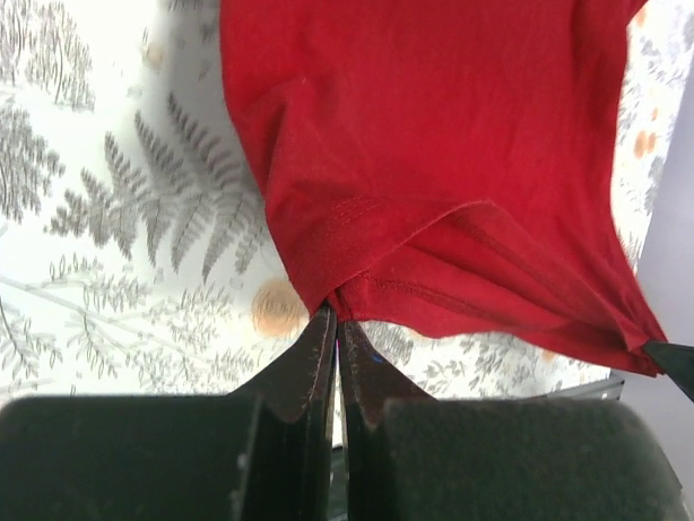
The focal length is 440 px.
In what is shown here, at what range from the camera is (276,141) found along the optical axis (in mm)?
237

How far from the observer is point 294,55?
24.9 centimetres

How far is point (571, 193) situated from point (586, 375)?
1.039 ft

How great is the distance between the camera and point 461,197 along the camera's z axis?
37.1 centimetres

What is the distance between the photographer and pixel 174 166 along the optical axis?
0.231 meters

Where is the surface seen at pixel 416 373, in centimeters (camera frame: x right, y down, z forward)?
(6.2, 10.0, 39.4)

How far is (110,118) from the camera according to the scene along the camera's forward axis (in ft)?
0.683

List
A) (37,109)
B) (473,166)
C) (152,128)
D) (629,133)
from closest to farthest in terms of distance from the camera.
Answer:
(37,109) → (152,128) → (473,166) → (629,133)

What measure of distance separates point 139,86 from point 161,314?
11.8cm

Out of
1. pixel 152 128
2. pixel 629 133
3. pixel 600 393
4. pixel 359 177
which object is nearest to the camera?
pixel 152 128

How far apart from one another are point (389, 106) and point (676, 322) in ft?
2.111

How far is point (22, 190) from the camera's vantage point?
0.631 ft

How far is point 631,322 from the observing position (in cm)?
42.5

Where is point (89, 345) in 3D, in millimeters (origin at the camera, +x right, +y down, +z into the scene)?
(-131, 43, 222)

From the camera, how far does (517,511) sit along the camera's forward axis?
2.9cm

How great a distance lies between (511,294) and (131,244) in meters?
0.306

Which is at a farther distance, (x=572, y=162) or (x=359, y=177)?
(x=572, y=162)

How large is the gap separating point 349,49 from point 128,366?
0.227 meters

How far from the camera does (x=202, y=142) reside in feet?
0.780

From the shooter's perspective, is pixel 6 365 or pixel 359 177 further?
pixel 359 177

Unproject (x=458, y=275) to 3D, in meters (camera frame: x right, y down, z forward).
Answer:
(0.092, 0.012, 0.368)

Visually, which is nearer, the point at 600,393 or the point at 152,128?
the point at 152,128

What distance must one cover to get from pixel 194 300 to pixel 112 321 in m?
0.044
